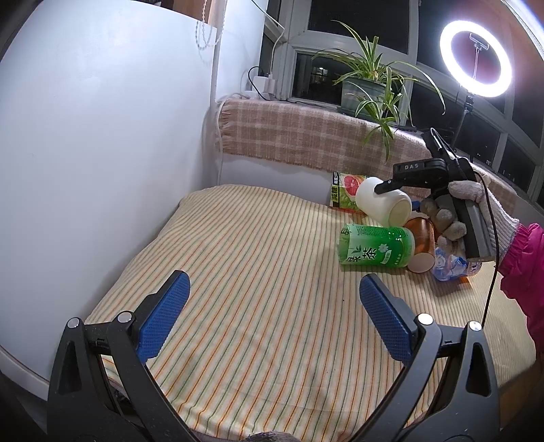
Q1. Give the pixel coordinates of a striped cloth.
A1. (237, 272)

Q2. Can the camera see the white cup right now? Yes or no?
A2. yes

Q3. If you stretched a string from the surface at (209, 47) straight to the surface at (249, 84), how long would it be? Roughly is fine. Say it as you would aloud.
A3. two hundred thirty-four millimetres

Q4. Locate a blanket-covered ledge with one point.
A4. (306, 135)

Q5. What's the z-distance of the surface at (421, 99) from the camera? Roughly is fine. Say it as you would aloud.
A5. eight hundred fourteen millimetres

